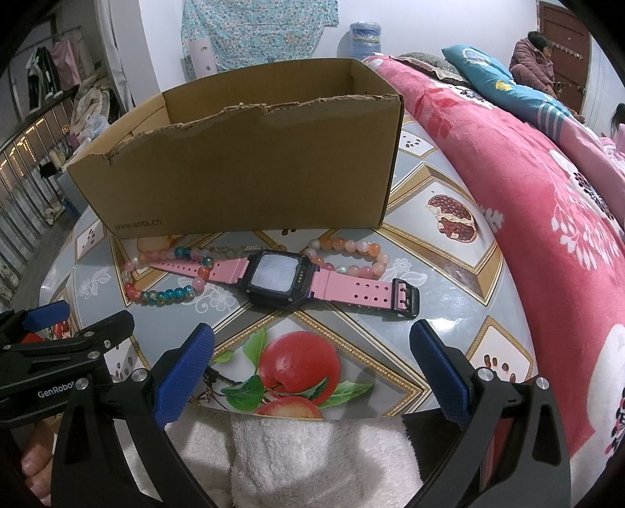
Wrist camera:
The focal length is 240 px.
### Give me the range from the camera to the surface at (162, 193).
0.167 m

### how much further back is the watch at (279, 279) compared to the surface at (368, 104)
0.046 m

